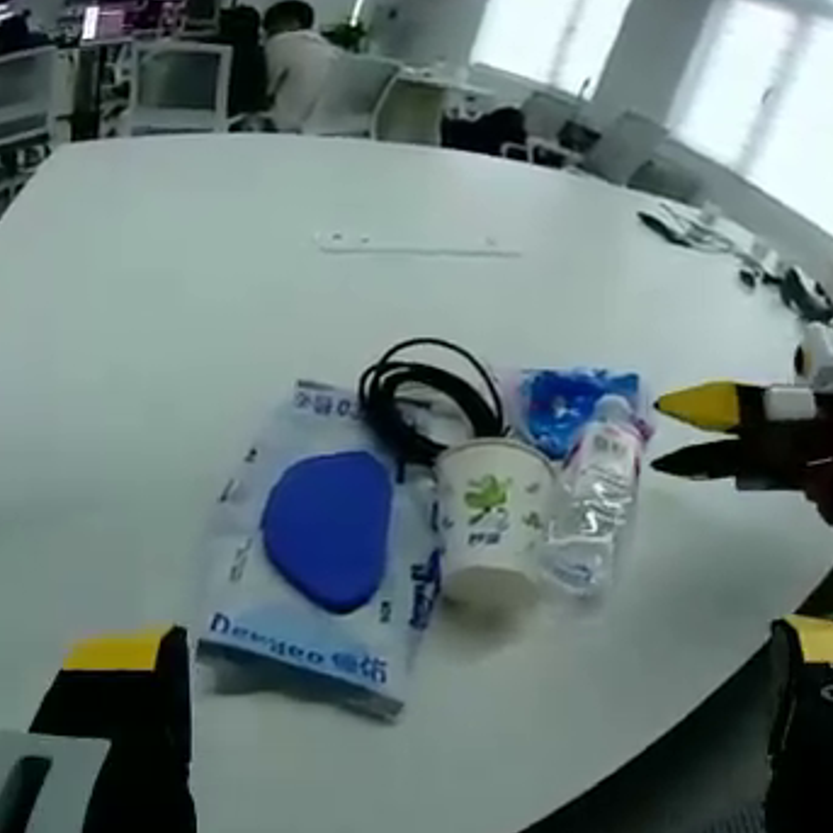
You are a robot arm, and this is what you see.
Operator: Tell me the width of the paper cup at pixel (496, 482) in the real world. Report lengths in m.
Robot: 0.057
